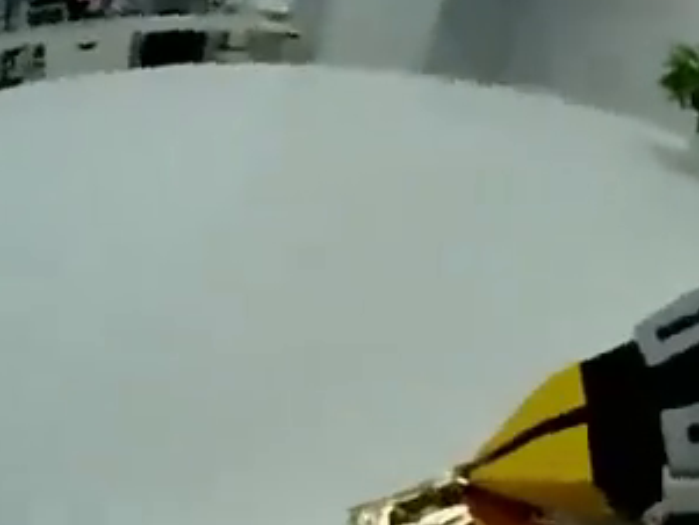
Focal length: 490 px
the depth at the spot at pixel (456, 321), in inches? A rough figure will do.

10in

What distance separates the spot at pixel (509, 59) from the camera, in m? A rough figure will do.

2.87m

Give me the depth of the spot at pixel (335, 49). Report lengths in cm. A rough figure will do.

256cm

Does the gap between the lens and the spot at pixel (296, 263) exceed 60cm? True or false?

false

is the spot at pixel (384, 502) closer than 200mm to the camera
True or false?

true

